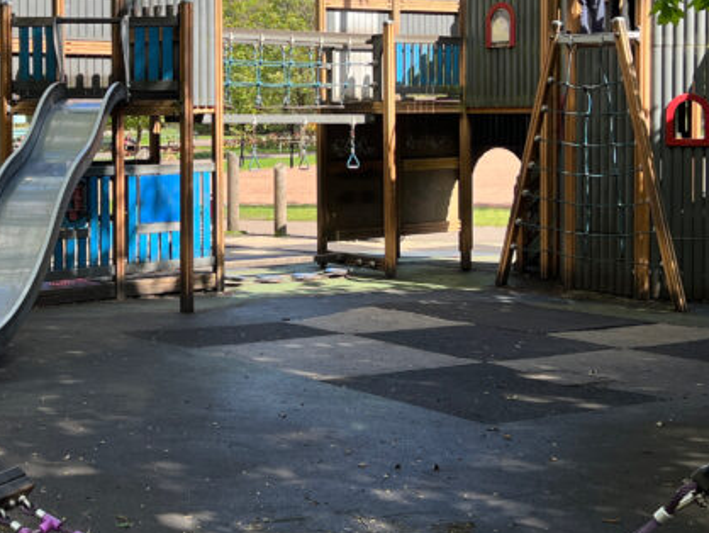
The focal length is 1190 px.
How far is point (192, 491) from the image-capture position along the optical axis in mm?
6589

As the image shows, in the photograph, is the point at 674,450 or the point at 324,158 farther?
the point at 324,158

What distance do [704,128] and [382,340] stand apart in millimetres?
5734

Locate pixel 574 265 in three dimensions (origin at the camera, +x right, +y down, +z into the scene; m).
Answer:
(2.85, -0.05, 16.19)

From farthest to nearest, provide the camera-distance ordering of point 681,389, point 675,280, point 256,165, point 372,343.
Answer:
point 256,165
point 675,280
point 372,343
point 681,389

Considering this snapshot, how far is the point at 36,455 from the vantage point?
7.22 meters

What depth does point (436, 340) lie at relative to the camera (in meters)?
12.2

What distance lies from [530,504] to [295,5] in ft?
179

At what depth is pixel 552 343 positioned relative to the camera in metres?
12.1

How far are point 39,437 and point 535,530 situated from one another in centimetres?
327

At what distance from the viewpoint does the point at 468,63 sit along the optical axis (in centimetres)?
1891

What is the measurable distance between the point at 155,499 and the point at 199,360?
14.0ft

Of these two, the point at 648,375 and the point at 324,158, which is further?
the point at 324,158

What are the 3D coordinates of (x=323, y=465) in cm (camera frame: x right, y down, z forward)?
(-20, 117, 728)

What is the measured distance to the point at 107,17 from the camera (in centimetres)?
1601

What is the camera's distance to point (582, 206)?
16.0m

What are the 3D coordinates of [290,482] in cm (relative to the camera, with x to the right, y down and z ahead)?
(-37, 120, 687)

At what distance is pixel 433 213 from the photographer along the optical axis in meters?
20.5

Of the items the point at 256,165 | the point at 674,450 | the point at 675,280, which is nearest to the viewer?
the point at 674,450

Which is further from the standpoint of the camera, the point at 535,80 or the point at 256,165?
the point at 256,165

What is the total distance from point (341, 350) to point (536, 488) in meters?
4.66

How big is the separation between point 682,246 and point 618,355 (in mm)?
4308

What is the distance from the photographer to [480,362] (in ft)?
36.1
